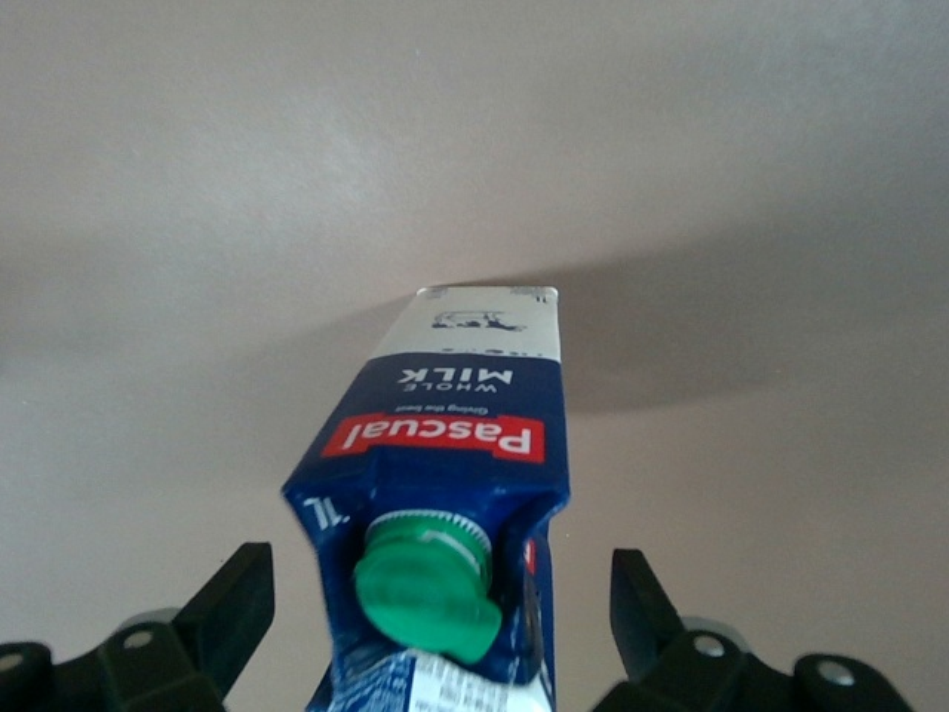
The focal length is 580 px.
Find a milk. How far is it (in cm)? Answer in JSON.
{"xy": [445, 488], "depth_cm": 13.1}
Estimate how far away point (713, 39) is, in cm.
25.3
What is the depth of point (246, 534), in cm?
38.3
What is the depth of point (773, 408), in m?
0.314
